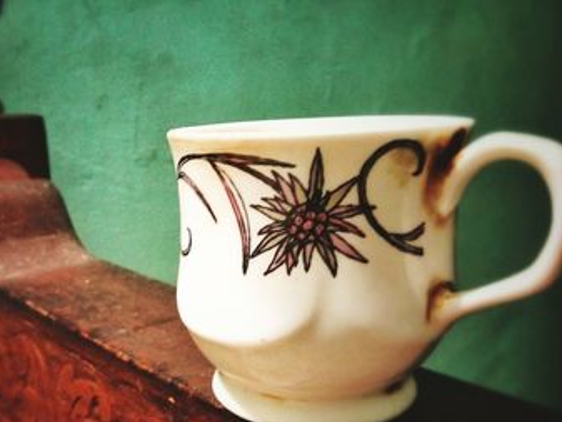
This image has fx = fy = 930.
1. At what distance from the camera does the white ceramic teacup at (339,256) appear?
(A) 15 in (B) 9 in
B
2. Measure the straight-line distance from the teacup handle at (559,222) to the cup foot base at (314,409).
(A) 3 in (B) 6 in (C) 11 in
A
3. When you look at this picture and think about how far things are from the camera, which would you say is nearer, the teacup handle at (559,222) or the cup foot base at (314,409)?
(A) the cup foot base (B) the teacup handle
B
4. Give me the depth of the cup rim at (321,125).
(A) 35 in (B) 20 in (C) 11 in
C
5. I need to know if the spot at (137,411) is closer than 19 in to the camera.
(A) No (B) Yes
B
